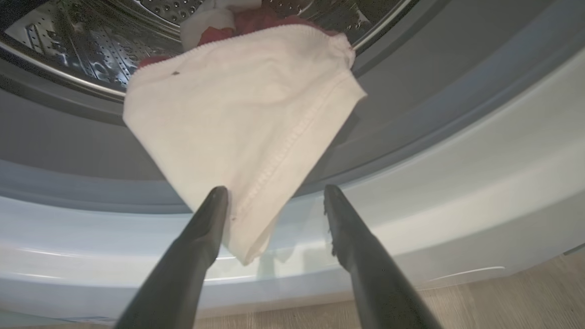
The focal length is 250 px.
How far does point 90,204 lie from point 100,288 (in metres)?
0.104

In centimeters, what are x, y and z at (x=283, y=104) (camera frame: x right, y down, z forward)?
(-0.4, -2.9, 11.8)

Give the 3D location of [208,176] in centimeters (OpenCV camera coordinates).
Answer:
(-4.0, 0.5, 11.4)

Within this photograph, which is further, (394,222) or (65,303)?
(65,303)

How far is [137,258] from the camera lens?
177 mm

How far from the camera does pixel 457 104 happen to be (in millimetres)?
94

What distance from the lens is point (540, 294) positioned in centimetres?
36.0

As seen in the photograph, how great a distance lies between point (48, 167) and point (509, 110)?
210 mm

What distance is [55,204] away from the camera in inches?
4.79

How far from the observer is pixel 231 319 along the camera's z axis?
0.384m

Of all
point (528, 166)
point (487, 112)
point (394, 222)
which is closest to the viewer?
point (487, 112)

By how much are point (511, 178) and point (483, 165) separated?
2.2 cm

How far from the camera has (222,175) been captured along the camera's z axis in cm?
11.3

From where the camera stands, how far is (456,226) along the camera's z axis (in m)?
0.153

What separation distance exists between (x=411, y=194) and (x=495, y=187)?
0.043 m

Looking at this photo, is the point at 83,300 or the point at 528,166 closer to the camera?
the point at 528,166

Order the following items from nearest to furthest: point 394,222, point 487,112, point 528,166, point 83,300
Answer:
point 487,112, point 528,166, point 394,222, point 83,300

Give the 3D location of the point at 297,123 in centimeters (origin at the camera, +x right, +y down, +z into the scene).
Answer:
(0.2, -1.8, 11.2)

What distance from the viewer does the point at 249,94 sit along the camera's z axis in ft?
0.409

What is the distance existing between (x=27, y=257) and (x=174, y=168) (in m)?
0.142

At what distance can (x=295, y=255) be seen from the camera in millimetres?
187

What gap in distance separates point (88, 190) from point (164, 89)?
67 millimetres

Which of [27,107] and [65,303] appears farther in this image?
[65,303]
